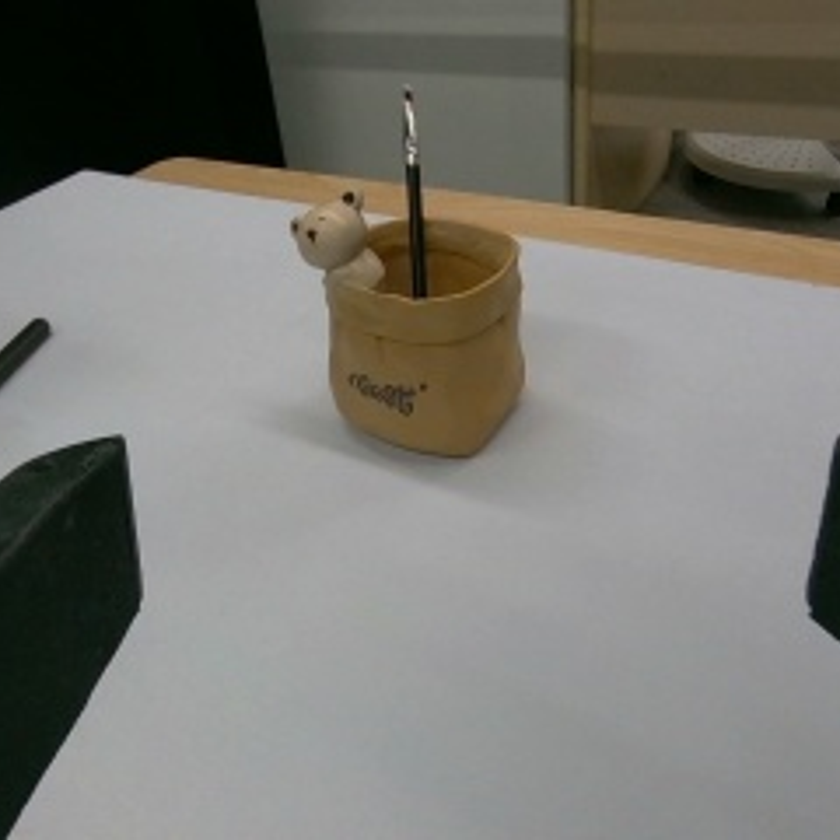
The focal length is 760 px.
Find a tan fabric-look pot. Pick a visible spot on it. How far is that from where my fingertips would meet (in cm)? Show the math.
Where the fingertips would meet: pixel (464, 463), depth ≈ 11.2 cm
Tan fabric-look pot: pixel (425, 355), depth ≈ 28.7 cm
Forward = object depth − fingertip depth = 28.7 − 11.2 = 17.5 cm
Right of the fingertips ≈ -0.1 cm
Down from the fingertips ≈ -3.1 cm
Distance = √(forward² + right² + down²) = √(17.5² + (-0.1)² + (-3.1)²) = 17.8 cm
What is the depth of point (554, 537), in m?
0.28
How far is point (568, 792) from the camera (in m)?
0.20
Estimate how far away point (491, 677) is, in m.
0.23
